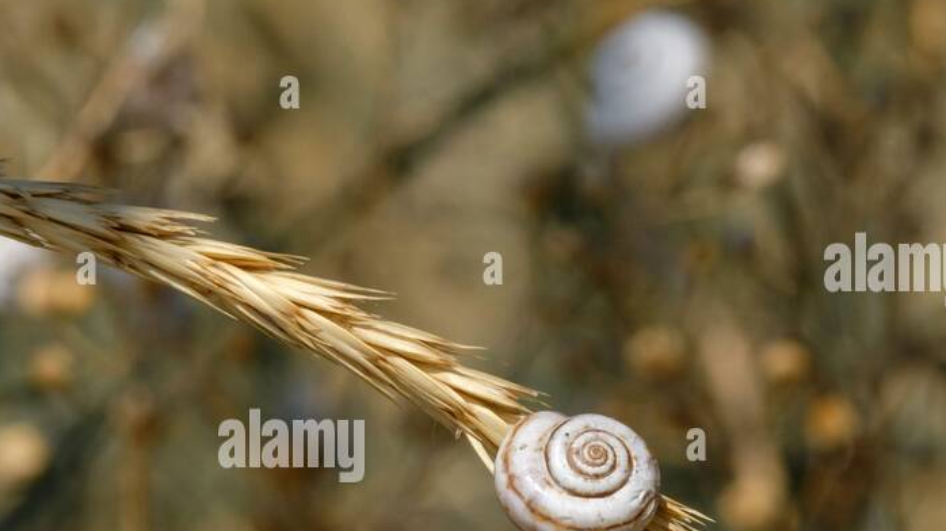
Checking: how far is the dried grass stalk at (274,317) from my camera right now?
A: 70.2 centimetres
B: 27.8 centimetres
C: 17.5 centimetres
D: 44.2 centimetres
C
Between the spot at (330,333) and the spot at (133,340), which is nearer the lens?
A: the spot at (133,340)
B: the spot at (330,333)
B
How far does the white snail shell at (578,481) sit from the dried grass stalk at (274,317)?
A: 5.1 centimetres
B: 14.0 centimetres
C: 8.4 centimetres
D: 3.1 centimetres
D
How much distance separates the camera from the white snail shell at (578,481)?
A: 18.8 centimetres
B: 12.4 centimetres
A
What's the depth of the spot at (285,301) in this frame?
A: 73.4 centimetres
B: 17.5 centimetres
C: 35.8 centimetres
B
